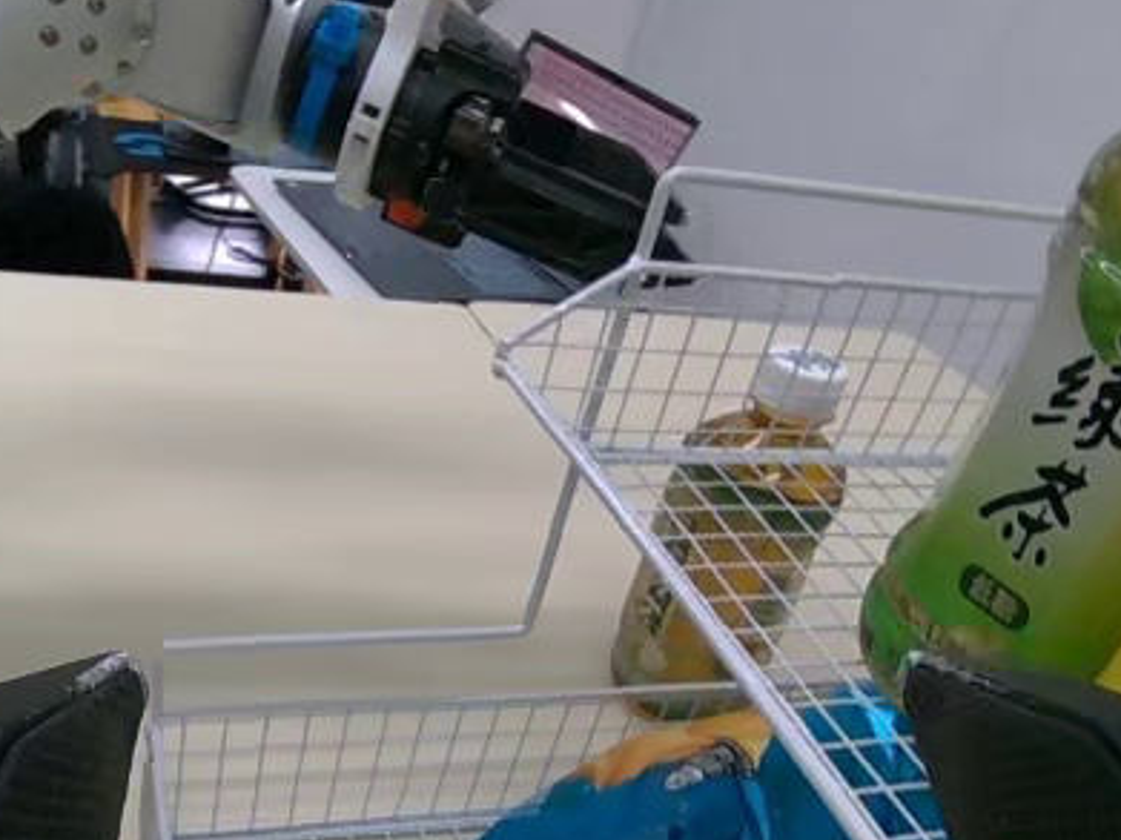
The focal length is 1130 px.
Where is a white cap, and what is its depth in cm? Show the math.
Position in the image: (798, 379)
Endpoints: (759, 370), (841, 397)
Apparent size = √((841 - 759)² + (397 - 370)²) = 86 px
Physical size ≈ 2.8 cm
Depth = focal length · physical size / apparent size = 1130 · 2.8 / 86 = 36.8 cm
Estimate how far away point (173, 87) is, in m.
0.35
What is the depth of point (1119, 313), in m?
0.19
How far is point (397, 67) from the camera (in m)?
0.33
